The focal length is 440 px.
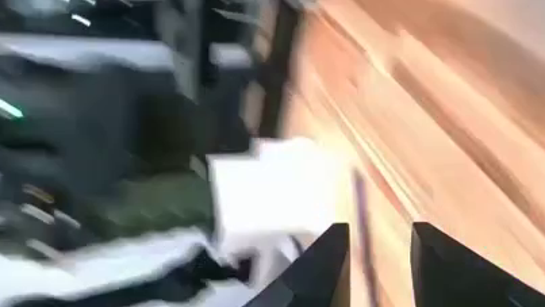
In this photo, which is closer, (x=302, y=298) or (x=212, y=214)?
(x=302, y=298)

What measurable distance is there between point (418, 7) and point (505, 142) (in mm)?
148

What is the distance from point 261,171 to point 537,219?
31.6cm

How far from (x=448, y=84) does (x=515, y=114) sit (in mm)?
72

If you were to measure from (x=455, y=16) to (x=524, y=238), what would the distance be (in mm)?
171

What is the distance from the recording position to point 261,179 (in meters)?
0.510

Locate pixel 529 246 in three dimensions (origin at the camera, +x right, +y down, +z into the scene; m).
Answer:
(0.166, 0.060, 0.260)

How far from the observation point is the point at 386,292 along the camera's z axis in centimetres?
42.8

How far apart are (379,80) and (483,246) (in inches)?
7.67

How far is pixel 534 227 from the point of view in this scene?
256 millimetres

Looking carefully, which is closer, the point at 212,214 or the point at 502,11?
the point at 502,11

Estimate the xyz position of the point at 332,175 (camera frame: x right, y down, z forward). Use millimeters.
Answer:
(75, 27, 537)

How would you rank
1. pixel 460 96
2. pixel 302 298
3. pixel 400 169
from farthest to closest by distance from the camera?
1. pixel 400 169
2. pixel 460 96
3. pixel 302 298

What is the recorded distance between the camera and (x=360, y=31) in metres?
0.456

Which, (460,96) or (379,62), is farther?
(379,62)

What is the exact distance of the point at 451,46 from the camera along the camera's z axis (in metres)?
0.325

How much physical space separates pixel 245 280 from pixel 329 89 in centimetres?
52.3

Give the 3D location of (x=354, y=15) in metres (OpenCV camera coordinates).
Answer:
(0.089, -0.147, 0.464)

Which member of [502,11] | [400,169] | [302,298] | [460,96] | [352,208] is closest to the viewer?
[302,298]

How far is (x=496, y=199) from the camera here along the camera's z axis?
0.935 feet

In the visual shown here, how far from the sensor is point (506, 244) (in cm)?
27.8

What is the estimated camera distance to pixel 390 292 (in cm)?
42.3

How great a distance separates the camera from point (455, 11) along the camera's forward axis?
0.318 meters
